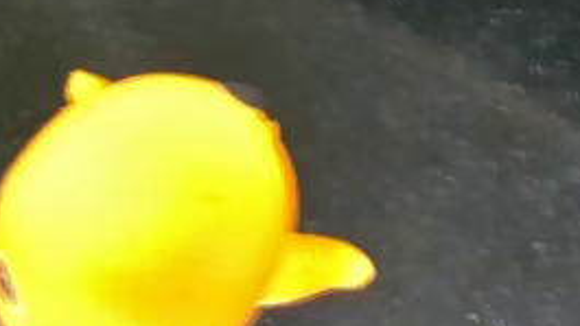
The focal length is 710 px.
### What's the distance to the orange fish @ (143,235) from the camera position?
[A] 130 mm [B] 218 mm
[A]

### Checking: how far is the spot at pixel (252,276) from my camera right now?
[A] 271 mm [B] 143 mm [C] 976 mm [D] 514 mm
[B]

### Work out how far the spot at pixel (406,252) is from the camera's viewpoint.
[A] 121 mm [B] 266 mm
[B]

### Depth-wise, how much farther is the spot at pixel (524,215) than the spot at pixel (128,189)?
[A] 141 mm [B] 300 mm
[A]

### Depth reading at the spot at pixel (51,215)?
[A] 132 mm [B] 223 mm [C] 78 mm [D] 46 mm
[A]

### Find the distance between the spot at pixel (554,281) and the camera.
[A] 156 mm [B] 792 mm [C] 268 mm [D] 460 mm
[C]

### Estimate the distance from the camera to the spot at pixel (524,187).
[A] 428 mm [B] 276 mm [C] 177 mm
[B]

### how far away is the spot at pixel (128,189) from the orange fish @ (143,235)
9 mm.

